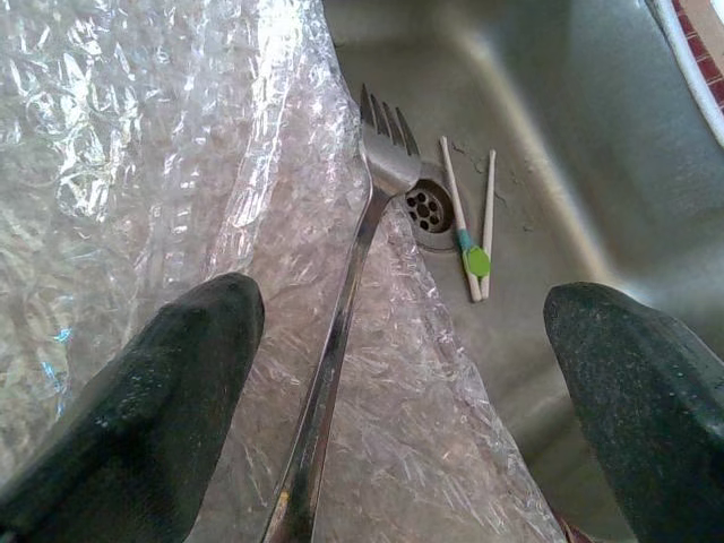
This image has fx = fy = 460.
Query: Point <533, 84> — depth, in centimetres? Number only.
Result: 41.8
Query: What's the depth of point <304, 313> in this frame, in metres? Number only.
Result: 0.115
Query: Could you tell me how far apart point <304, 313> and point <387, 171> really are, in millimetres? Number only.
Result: 52
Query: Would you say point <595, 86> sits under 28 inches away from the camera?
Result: yes
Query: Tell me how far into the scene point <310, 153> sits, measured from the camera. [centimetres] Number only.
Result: 13.1
